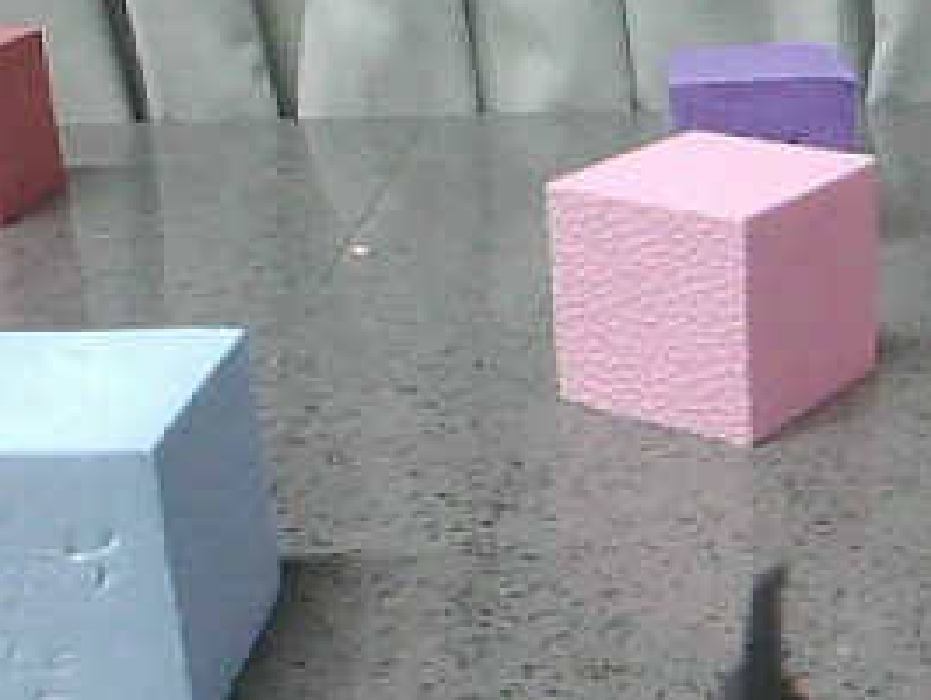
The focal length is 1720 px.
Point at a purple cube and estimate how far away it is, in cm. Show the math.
Position in the image: (792, 92)
Opposite edges: (670, 96), (855, 96)
Size in the image = 855 − 670 = 185 px
True size ≈ 5.8 cm
Distance from the camera = focal length × true size / size in the image = 1720 × 5.8 / 185 = 53.9 cm
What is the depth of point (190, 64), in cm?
75.7
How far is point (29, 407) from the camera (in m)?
0.303
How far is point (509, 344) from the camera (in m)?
0.493
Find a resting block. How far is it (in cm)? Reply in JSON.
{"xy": [40, 509], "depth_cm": 29.1}
